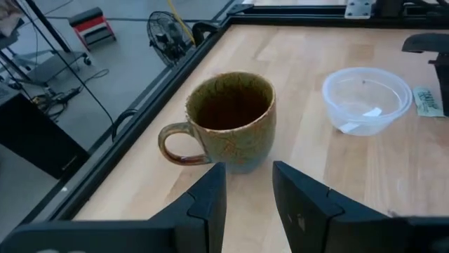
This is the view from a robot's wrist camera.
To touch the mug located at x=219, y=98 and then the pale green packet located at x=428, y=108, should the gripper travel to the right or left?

right

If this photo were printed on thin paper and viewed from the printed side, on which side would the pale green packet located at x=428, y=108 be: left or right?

right

